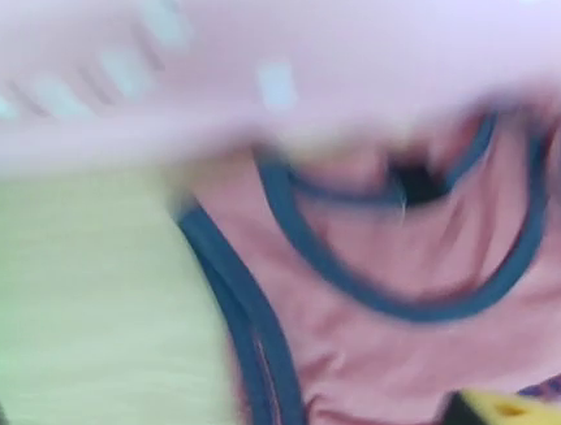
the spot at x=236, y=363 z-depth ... 336 millimetres
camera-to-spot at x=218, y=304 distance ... 331 millimetres
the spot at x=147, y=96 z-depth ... 311 millimetres
